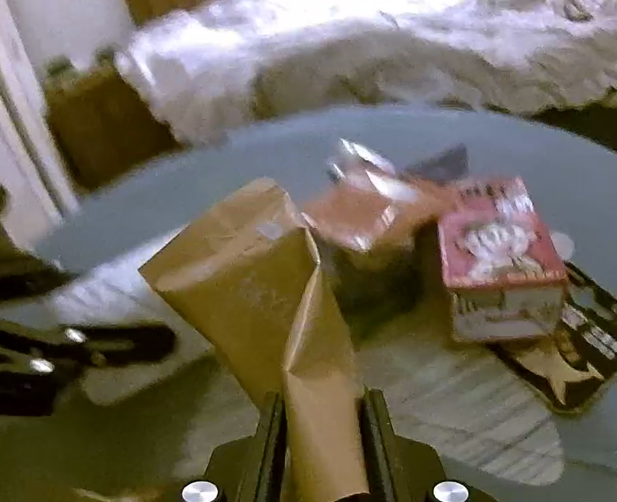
Prompt: Which one is more in the foreground, the brown paper bag at column 271, row 290 or the red box at column 503, row 254?
Response: the brown paper bag

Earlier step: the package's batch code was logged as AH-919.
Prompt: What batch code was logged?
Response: AH-919

Prompt: depth from camera for point column 167, row 83
Roughly is fine.
Response: about 155 cm

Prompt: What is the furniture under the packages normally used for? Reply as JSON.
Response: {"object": "table", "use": "holding things on a flat raised surface"}

Prompt: Tell me the distance from the viewpoint to the point at column 474, row 428. Roughly is fine.
Response: about 15 cm

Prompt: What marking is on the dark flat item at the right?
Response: A pale, star-like shape

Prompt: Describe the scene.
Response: A gripper holds a creased brown paper package over a rounded blue-grey table. On the table are a shiny orange-brown package, a small pink-and-white box and a dark flat item, with another black gripper at the left. Rumpled pale fabric, possibly bedding, is in the background.

